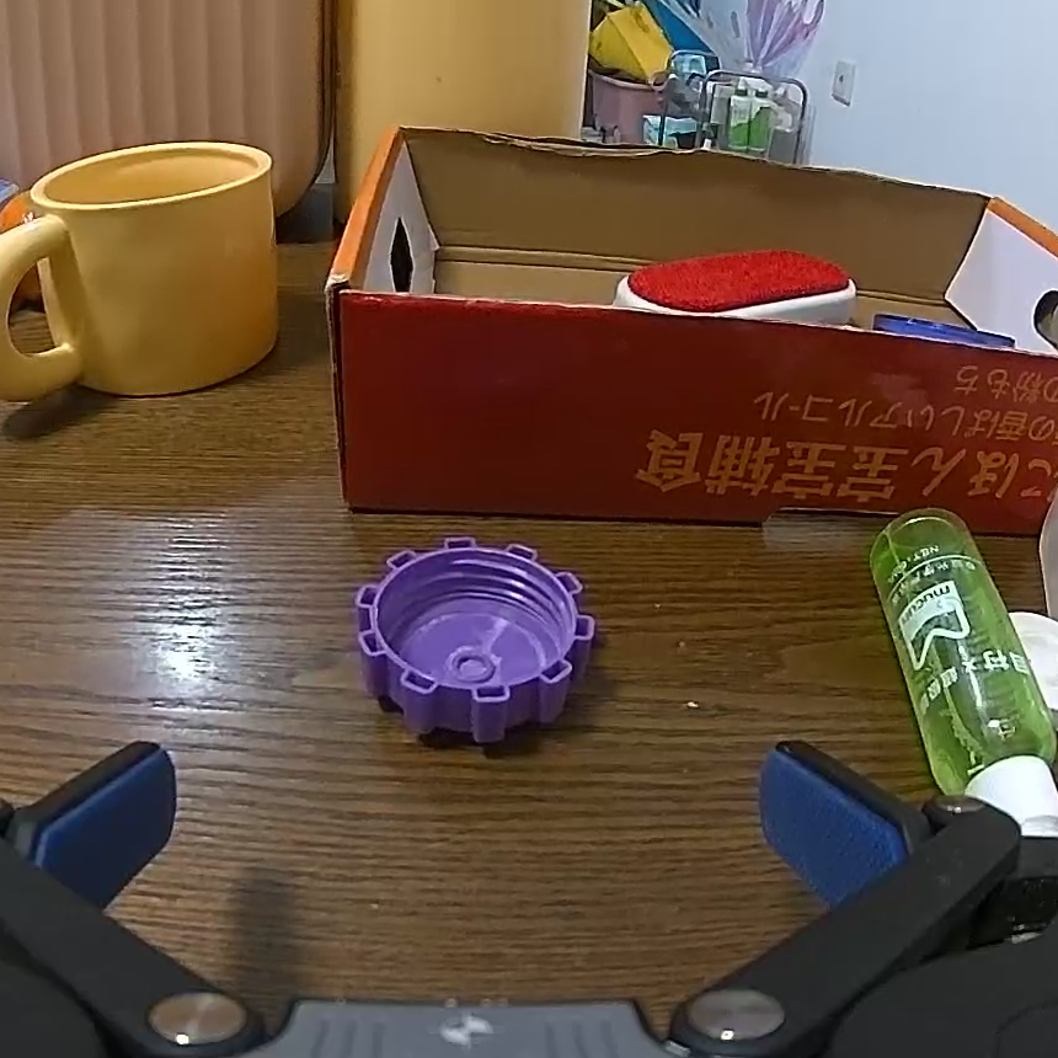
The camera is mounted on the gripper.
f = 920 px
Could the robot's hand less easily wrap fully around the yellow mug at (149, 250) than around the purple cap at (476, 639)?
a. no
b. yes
b. yes
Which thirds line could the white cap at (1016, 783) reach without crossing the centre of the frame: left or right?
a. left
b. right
b. right
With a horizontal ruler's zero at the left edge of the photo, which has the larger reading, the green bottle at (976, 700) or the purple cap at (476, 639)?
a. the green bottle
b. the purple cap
a. the green bottle
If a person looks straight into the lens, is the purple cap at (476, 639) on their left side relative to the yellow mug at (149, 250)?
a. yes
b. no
a. yes
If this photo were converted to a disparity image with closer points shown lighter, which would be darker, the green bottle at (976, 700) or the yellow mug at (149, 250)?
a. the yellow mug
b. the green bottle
a. the yellow mug
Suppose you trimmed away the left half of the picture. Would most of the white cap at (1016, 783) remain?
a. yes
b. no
a. yes
